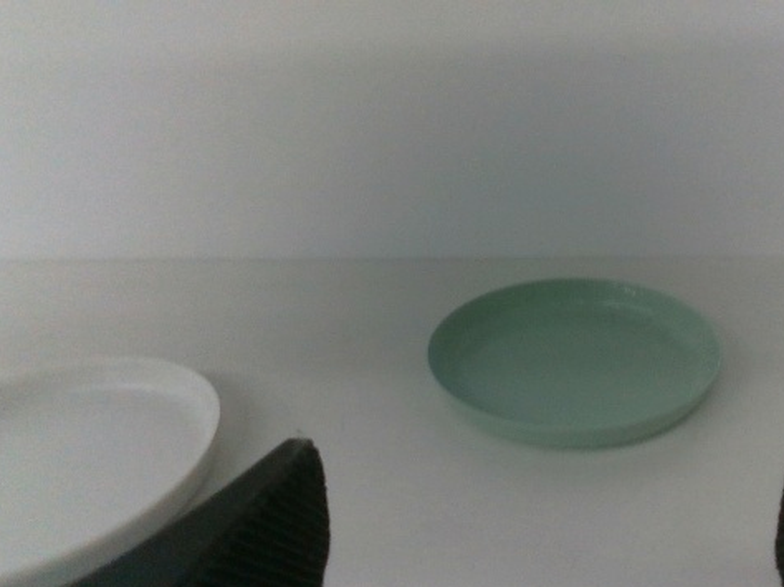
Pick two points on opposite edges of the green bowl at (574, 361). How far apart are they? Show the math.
Physical size ≈ 18.3 cm
Edges: (429, 362), (718, 362)
Size in pixels = 718 - 429 = 289 px
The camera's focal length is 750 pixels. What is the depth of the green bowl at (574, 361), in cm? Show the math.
Distance = focal length · physical size / size in pixels = 750 · 18.3 / 289 = 47.5 cm
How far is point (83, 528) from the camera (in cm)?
36.6
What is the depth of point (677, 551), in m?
0.34
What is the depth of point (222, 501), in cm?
9.4
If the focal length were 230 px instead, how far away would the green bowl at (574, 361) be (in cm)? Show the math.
Distance = focal length · physical size / size in pixels = 230 · 18.3 / 289 = 14.6 cm
